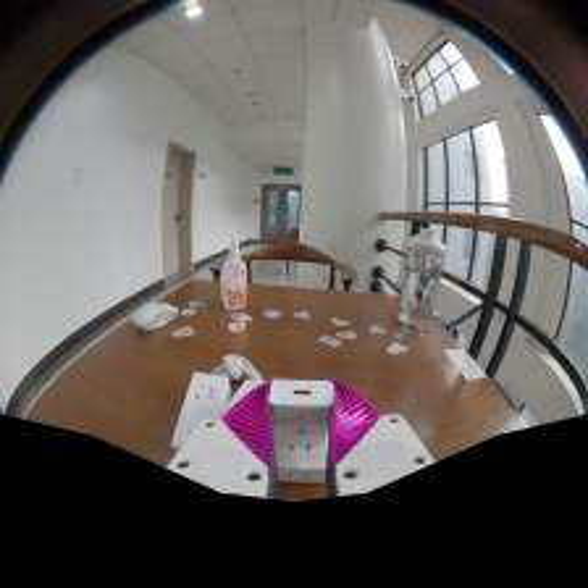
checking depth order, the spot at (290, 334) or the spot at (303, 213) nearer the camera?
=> The spot at (290, 334)
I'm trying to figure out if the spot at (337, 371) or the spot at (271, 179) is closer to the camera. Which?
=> The spot at (337, 371)
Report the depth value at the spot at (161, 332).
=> 14.6 inches
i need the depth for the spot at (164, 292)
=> 104.7 inches
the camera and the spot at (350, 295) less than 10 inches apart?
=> No
